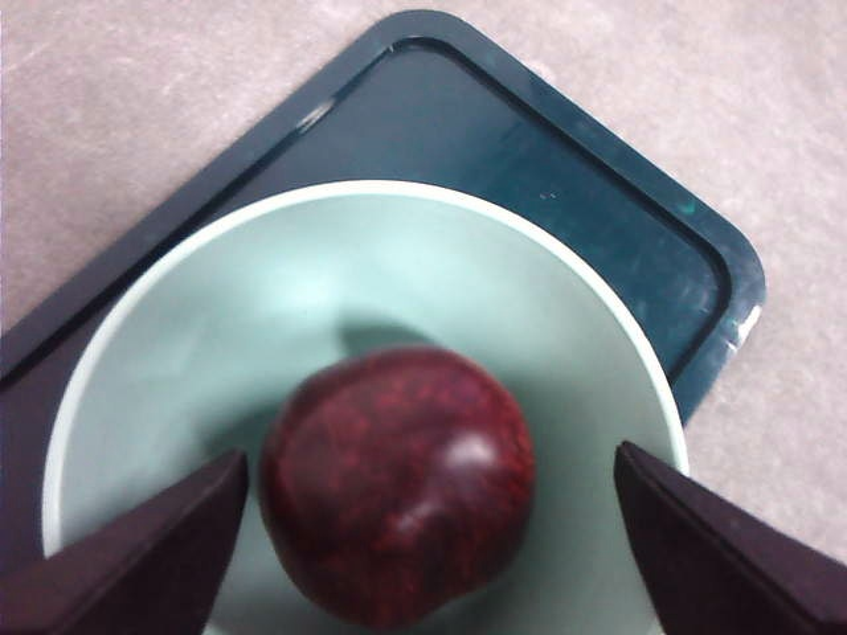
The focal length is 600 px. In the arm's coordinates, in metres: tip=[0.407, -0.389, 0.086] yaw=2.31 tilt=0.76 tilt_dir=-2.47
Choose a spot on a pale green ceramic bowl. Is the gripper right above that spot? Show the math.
Pale green ceramic bowl: at (160, 343)
Going straight down, the gripper lands at: (438, 462)
Gap right in the image ≈ -0.058 m
Gap up in the image ≈ 0.023 m
Image right, in the arm's axes = (cos(yaw), sin(yaw)) = (cos(2.31), sin(2.31)) = (-0.674, 0.739)
Image up, in the arm's axes = (-sin(yaw), cos(yaw)) = (-0.739, -0.674)
Move = gap right · image right + gap up · image up = -0.058 · (-0.674, 0.739) + 0.023 · (-0.739, -0.674) = (0.022, -0.058) m
Goal = tip + move = (0.407, -0.389) + (0.022, -0.058) = (0.429, -0.447) m
Distance to move = √(0.022² + (-0.058)²) = 0.062 m
Lined up (within 0.02 m)? 0.062 ≥ 0.02, so no
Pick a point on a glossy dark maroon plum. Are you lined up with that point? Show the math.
Glossy dark maroon plum: at (397, 500)
Going straight down, the gripper lands at: (438, 462)
Gap right in the image ≈ -0.008 m
Gap up in the image ≈ -0.009 m
Image right, in the arm's axes = (cos(yaw), sin(yaw)) = (cos(2.31), sin(2.31)) = (-0.674, 0.739)
Image up, in the arm's axes = (-sin(yaw), cos(yaw)) = (-0.739, -0.674)
Move = gap right · image right + gap up · image up = -0.008 · (-0.674, 0.739) + (-0.009) · (-0.739, -0.674) = (0.012, 0.000) m
Goal = tip + move = (0.407, -0.389) + (0.012, 0.000) = (0.419, -0.389) m
Distance to move = √(0.012² + 0.000²) = 0.012 m
Lined up (within 0.02 m)? 0.012 < 0.02, so yes
